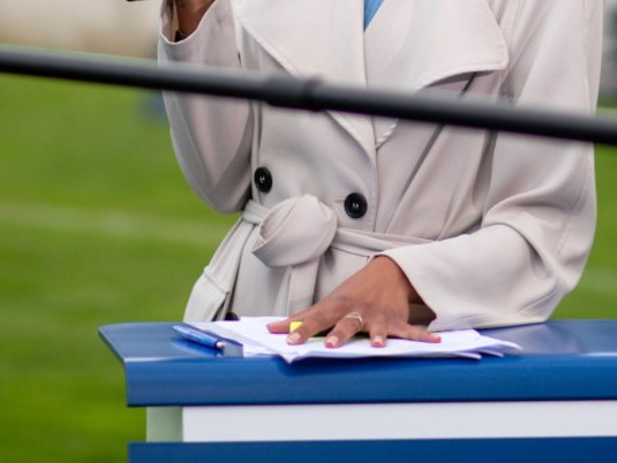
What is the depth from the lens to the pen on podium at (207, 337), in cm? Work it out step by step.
Edges: (173, 325), (233, 344)
Actual span parallel to the image plane ≈ 8.3 cm
Apparent span = √((233 − 173)² + (344 − 325)²) = 63 px
Focal length ≈ 4480 px
Depth = focal length × actual span ÷ apparent span = 4480 × 8.3 ÷ 63 = 590.2 cm
